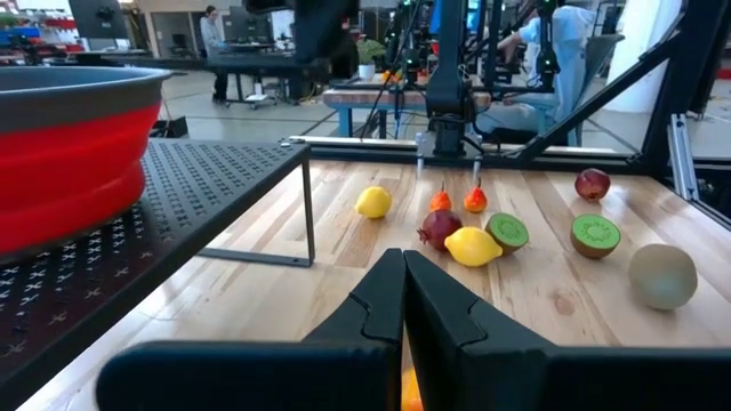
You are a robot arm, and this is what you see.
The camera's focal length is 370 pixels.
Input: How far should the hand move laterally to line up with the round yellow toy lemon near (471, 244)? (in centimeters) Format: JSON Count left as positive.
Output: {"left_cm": -10.1}
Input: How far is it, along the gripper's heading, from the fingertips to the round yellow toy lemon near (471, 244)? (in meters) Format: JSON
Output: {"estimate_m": 0.268}
